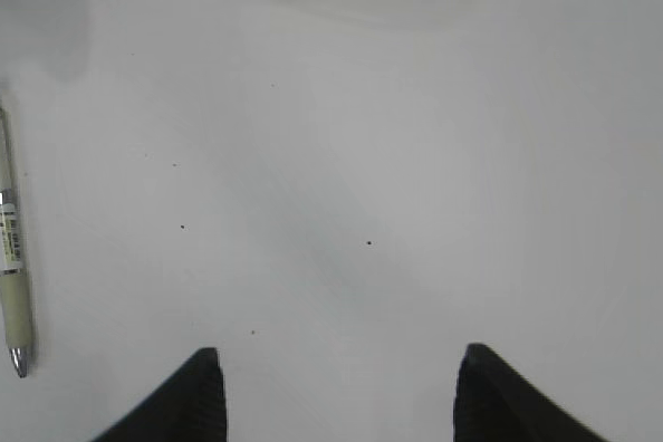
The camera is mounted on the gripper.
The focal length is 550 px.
The lateral shift required before the jaws line up with the pen @ <7, 247> is 16.5 cm left.
The distance between the lens and the pen @ <7, 247> is 28.0 cm.
